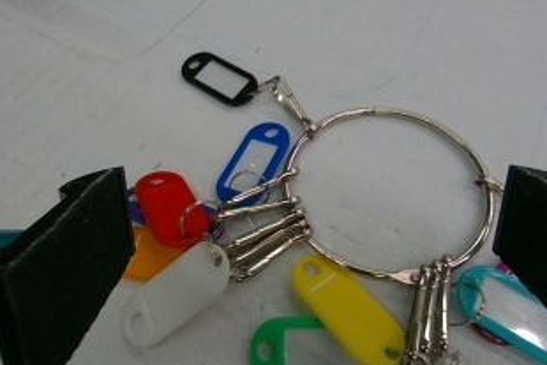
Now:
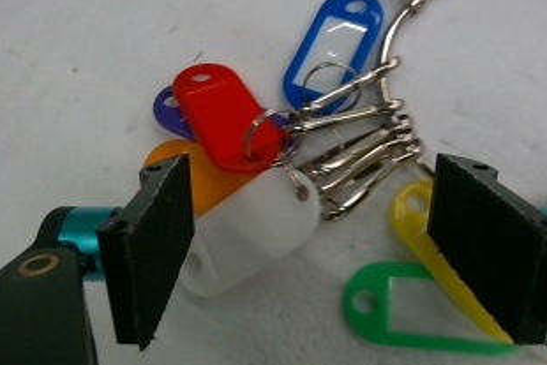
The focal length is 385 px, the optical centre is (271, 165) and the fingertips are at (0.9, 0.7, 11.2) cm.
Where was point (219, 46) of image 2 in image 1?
[173, 160]
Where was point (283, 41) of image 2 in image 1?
[219, 156]
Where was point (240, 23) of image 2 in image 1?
[190, 144]
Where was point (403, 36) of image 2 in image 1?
[304, 153]
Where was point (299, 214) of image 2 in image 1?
[214, 276]
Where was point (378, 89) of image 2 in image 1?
[283, 189]
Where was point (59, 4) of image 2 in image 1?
[58, 128]
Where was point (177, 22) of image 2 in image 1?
[144, 142]
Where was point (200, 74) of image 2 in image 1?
[156, 179]
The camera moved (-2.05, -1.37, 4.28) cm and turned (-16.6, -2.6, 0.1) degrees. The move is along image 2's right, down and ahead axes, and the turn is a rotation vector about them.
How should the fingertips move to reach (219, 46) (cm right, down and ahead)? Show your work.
Same point in image 1: (173, 160)
Lens distortion: small
Without the rotation = (173, 160) rotated by (16.6, 2.6, -0.1) degrees = (187, 46)
Parallax in x = 187 - 219 = -32 px
Pixels from centre = 187 - 271 = -84 px
Depth = (focal length · move right - pixels from centre · move ahead) / parallax = (385 · (-2.05) - (-84) · 4.28) / (-32) = (-789.25 - (-359.52)) / (-32) = -429.73 / (-32) = 13.4 cm
Right of the camera = (x - centre x) · depth / focal length = (219 - 271) · 13.4 / 385 = -1.8 cm
Down from the camera = (y - centre y) · depth / focal length = (46 - 165) · 13.4 / 385 = -4.1 cm
Offset = (right, down, depth) - fingertips = (-1.8, -4.1, 13.4) - (0.9, 0.7, 11.2) = (-2.7, -4.8, 2.2) cm
Between the fingers? no
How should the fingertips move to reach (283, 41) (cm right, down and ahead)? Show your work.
Same point in image 1: (219, 156)
Lens distortion: small
Without the rotation = (219, 156) rotated by (16.6, 2.6, -0.1) degrees = (235, 41)
Parallax in x = 235 - 283 = -48 px
Pixels from centre = 235 - 271 = -36 px
Depth = (focal length · move right - pixels from centre · move ahead) / parallax = (385 · (-2.05) - (-36) · 4.28) / (-48) = (-789.25 - (-154.08)) / (-48) = -635.17 / (-48) = 13.2 cm
Right of the camera = (x - centre x) · depth / focal length = (283 - 271) · 13.2 / 385 = 0.4 cm
Down from the camera = (y - centre y) · depth / focal length = (41 - 165) · 13.2 / 385 = -4.3 cm
Offset = (right, down, depth) - fingertips = (0.4, -4.3, 13.2) - (0.9, 0.7, 11.2) = (-0.5, -5.0, 2.0) cm
Between the fingers? no
